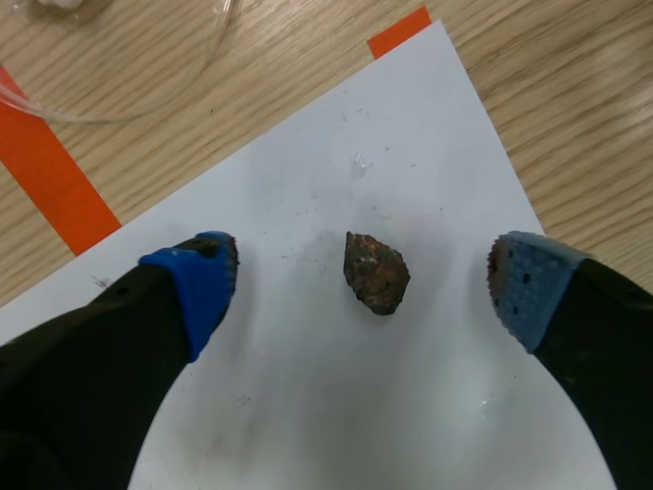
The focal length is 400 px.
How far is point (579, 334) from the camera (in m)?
0.082
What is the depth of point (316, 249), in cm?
13.2
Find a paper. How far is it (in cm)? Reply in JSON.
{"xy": [408, 132], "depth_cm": 12.3}
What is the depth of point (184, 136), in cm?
12.4
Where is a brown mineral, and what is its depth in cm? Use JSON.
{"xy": [375, 273], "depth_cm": 11.4}
